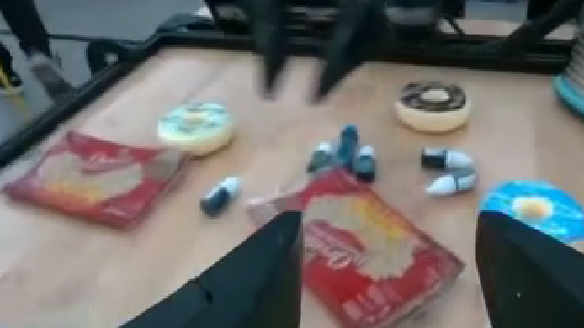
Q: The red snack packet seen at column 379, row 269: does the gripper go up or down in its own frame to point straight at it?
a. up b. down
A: b
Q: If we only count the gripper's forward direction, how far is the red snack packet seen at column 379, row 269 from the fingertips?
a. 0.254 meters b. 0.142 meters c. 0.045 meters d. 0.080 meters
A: a
